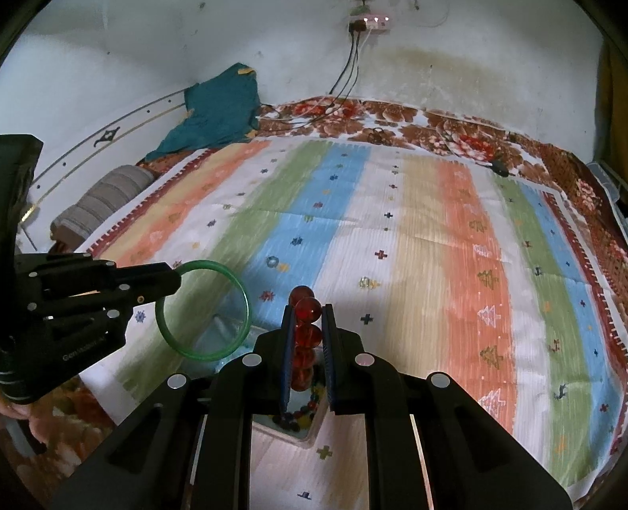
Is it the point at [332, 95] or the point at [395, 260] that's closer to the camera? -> The point at [395, 260].
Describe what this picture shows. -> Black grippers hold red beads and a green ring over a colourful striped cloth spread on a bed with a brown floral sheet.
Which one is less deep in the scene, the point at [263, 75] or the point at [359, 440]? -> The point at [359, 440].
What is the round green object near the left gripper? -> A green ring or bangle
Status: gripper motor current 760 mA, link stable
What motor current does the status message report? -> The reported gripper motor current is 760 mA.
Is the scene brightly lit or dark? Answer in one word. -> Bright
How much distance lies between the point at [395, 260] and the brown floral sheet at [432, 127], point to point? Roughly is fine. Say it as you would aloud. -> Six hundred sixty-nine millimetres.
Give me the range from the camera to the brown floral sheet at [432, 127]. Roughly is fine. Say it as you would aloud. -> Seven hundred twenty-seven millimetres.
